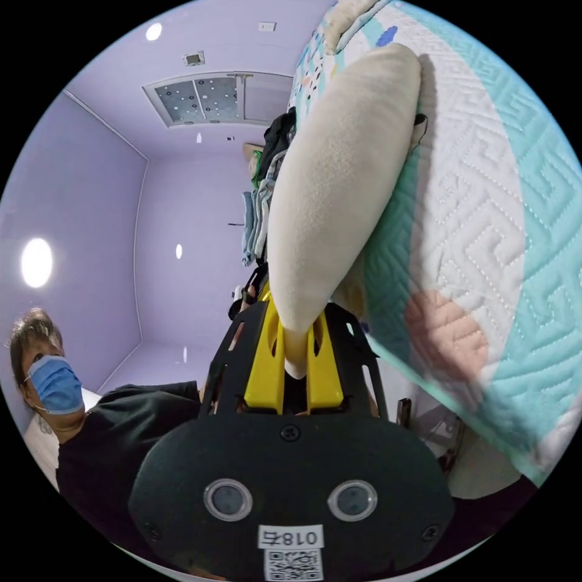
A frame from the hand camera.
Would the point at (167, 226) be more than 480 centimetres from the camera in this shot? No
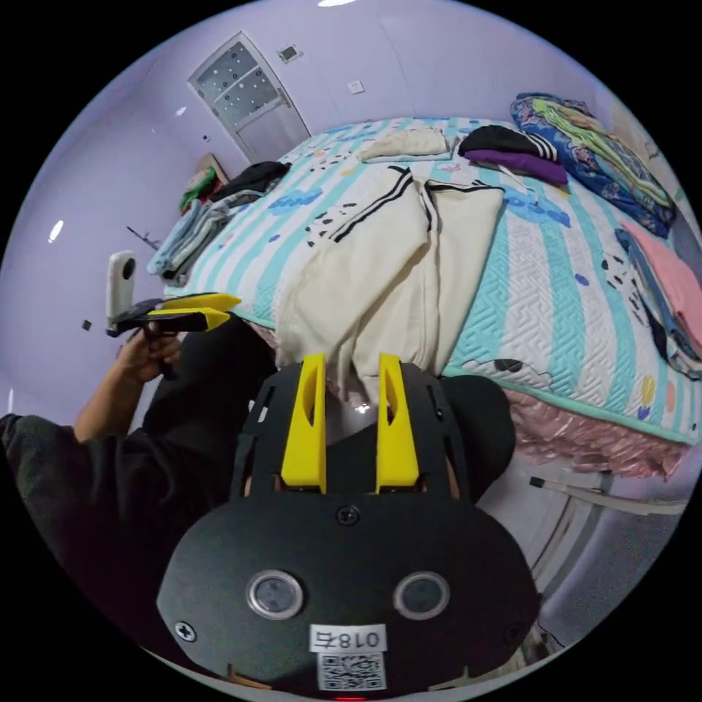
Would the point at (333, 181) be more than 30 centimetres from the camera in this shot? Yes
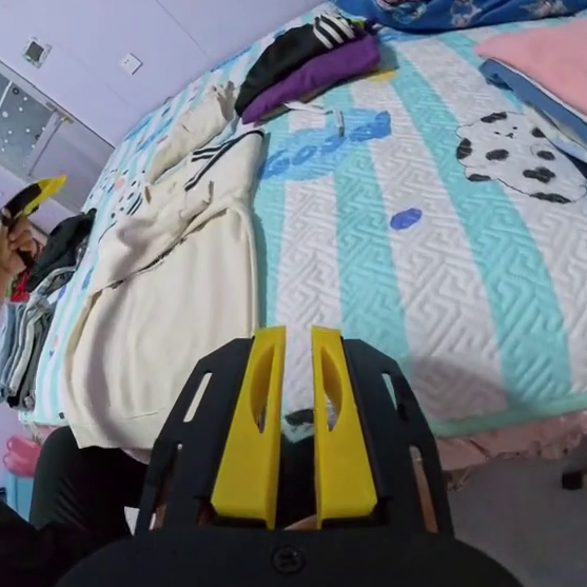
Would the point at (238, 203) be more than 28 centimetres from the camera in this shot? Yes
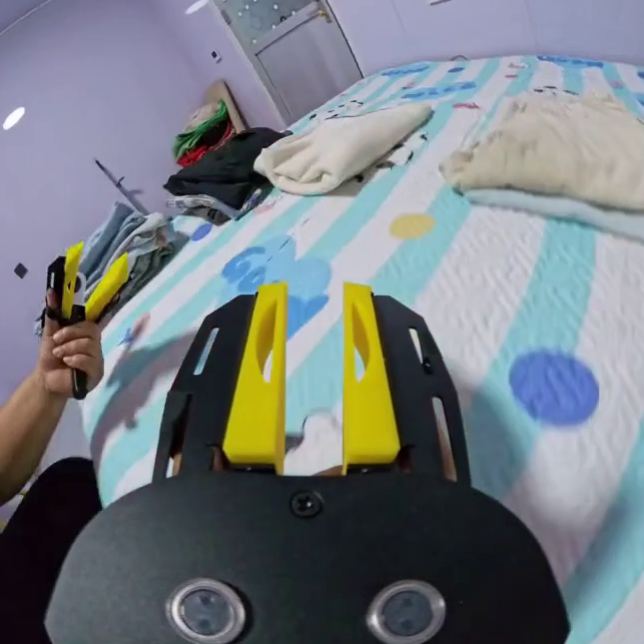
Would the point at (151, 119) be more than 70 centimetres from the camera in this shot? Yes
